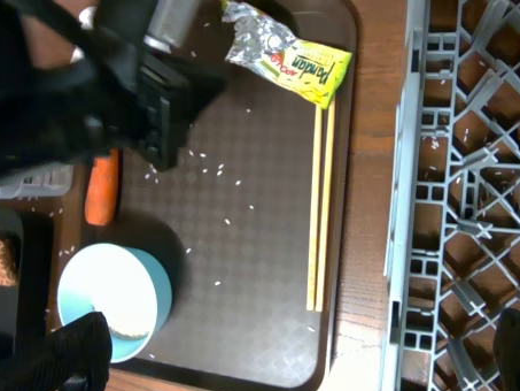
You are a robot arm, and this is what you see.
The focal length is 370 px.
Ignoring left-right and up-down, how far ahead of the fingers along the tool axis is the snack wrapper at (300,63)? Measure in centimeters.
~31.6 cm
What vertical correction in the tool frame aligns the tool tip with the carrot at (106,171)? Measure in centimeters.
Down 6.4 cm
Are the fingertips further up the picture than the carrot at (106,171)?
No
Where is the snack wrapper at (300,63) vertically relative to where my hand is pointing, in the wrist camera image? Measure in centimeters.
Up 4.6 cm
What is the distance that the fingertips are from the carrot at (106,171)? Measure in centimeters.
~38.6 cm
